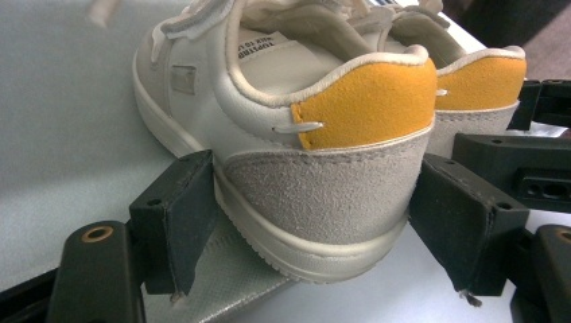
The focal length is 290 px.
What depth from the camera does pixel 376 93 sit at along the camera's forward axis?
70mm

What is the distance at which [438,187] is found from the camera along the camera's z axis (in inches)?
3.17

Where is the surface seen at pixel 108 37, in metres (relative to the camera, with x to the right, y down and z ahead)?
(-0.104, -0.074, 0.172)

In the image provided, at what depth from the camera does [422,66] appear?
0.077 metres

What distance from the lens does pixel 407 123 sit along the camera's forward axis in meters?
0.079

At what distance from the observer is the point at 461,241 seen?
72mm

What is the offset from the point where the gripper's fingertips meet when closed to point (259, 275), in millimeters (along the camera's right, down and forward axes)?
(-21, 39, 3)

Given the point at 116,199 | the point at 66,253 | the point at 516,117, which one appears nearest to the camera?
the point at 66,253

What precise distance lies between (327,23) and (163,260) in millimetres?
80

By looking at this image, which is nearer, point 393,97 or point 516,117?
point 393,97

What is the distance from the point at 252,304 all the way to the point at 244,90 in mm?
81

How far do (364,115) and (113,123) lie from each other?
121 mm

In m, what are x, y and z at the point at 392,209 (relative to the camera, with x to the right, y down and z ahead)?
(0.033, 0.015, 0.088)

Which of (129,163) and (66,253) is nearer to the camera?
(66,253)

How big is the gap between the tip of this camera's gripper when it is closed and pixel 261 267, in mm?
41

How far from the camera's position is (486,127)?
11.4 centimetres

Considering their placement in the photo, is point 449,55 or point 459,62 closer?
point 459,62

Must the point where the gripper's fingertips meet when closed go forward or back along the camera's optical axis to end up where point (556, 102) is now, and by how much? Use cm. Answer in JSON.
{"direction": "forward", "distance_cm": 2.0}

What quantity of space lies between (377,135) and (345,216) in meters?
0.027

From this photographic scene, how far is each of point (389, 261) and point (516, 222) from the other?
84mm

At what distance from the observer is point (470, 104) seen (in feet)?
0.358

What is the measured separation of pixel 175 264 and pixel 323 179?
0.144ft

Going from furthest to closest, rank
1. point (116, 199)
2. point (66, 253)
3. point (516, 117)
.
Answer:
1. point (516, 117)
2. point (116, 199)
3. point (66, 253)

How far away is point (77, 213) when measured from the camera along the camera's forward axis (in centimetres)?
11.0

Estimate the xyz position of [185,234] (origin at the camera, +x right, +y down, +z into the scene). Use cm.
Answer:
(-2.5, 1.8, 7.2)

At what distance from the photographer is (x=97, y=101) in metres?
0.143

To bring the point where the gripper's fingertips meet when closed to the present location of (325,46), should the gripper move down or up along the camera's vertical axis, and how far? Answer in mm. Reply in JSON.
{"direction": "up", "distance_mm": 43}
